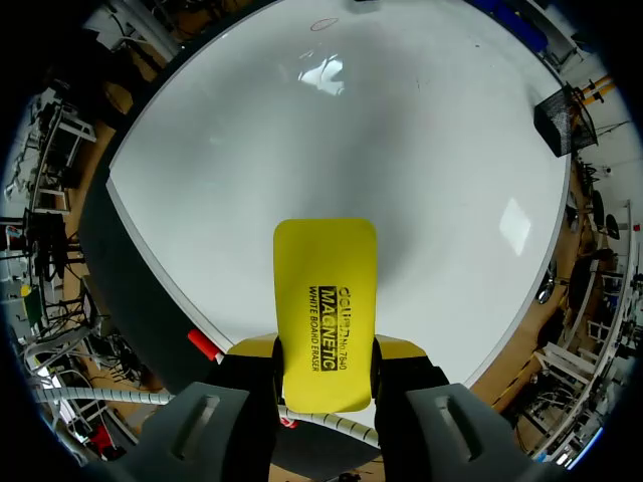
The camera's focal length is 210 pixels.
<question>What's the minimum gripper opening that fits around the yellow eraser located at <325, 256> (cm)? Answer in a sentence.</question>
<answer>The physical width of the yellow eraser located at <325, 256> comes out to 4.3 centimetres.</answer>
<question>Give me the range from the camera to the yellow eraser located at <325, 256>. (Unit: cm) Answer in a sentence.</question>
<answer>Looking through the camera, the yellow eraser located at <325, 256> is about 9.2 centimetres away.</answer>
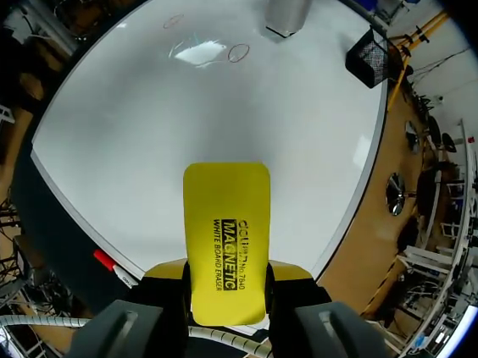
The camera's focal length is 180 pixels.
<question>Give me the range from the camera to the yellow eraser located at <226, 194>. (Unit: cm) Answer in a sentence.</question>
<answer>Looking through the camera, the yellow eraser located at <226, 194> is about 9.2 centimetres away.</answer>
